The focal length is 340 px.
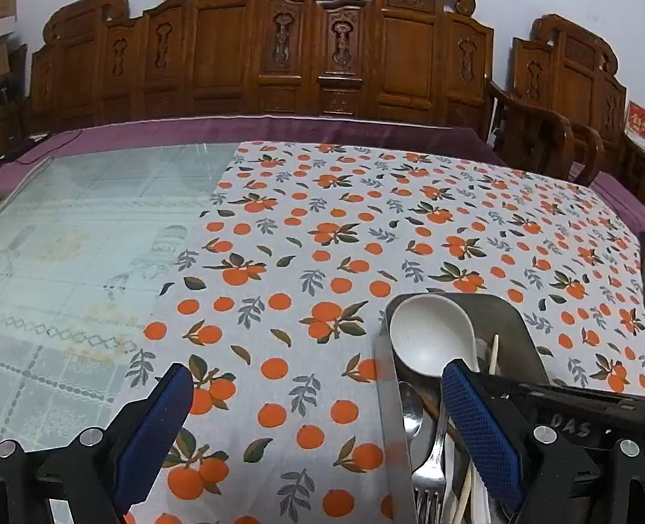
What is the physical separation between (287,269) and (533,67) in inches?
55.63

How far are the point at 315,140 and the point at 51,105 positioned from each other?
4.396 feet

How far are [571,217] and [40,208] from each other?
0.976m

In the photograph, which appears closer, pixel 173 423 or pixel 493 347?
pixel 173 423

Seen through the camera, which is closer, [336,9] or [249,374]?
[249,374]

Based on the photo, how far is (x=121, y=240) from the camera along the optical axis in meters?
0.387

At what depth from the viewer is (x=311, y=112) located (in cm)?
117.8

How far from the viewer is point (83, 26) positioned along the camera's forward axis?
0.957 metres

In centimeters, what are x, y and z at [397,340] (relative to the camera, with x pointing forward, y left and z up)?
(23.0, -5.2, -5.5)

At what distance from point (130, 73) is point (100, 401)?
4.571 ft

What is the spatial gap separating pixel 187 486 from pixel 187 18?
1451mm

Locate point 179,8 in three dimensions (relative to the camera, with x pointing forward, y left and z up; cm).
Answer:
(98.1, 55.8, 101.3)

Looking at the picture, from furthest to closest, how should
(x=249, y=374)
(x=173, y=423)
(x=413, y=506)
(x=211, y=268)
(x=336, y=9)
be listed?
(x=336, y=9) > (x=211, y=268) > (x=249, y=374) > (x=413, y=506) > (x=173, y=423)

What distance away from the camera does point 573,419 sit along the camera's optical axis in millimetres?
94

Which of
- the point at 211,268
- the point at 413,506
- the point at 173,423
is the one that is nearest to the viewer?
the point at 173,423

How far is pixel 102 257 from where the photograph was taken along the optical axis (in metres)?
0.362

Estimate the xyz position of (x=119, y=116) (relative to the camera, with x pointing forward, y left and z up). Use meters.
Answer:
(1.166, 0.856, 0.627)

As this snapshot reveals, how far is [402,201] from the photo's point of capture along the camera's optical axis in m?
0.485

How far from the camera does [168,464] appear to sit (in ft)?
0.629

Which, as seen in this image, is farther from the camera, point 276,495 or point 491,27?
point 491,27

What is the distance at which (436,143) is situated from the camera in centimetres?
102.5

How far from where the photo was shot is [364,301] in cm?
32.7

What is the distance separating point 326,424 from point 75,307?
0.948 ft
